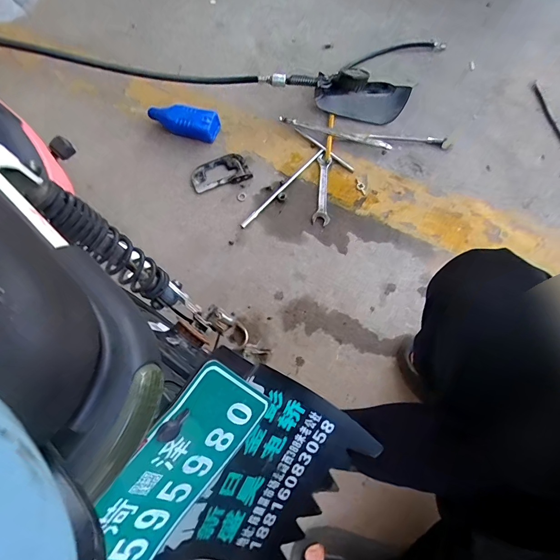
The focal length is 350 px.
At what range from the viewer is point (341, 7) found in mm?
936

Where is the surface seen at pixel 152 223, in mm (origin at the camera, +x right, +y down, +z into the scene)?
(-305, -135, 840)

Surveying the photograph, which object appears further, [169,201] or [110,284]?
[169,201]

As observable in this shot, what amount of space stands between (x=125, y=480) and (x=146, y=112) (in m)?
0.911

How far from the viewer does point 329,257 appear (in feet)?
2.628

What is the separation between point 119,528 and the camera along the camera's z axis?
23.8 centimetres

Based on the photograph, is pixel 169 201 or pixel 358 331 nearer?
pixel 358 331

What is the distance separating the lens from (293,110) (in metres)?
0.900

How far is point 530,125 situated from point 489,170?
161mm

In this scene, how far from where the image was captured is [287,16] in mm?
980

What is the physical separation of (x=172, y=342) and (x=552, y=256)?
819 millimetres

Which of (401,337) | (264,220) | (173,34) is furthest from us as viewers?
(173,34)

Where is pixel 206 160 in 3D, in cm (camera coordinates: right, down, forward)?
(-18.8, -30.5, 89.5)

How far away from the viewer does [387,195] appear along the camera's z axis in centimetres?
84.3

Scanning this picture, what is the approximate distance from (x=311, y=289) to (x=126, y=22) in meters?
0.992

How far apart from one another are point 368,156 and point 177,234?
50.2cm

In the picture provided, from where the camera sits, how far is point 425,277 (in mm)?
773

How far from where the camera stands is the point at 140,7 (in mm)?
1056

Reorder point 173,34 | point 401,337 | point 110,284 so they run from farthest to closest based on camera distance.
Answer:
point 173,34, point 401,337, point 110,284

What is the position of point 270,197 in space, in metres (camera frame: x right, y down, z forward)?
(-0.022, -0.198, 0.847)

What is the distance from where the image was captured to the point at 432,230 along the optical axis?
0.794 metres

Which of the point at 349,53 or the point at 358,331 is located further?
the point at 349,53

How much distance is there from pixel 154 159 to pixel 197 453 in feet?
2.655
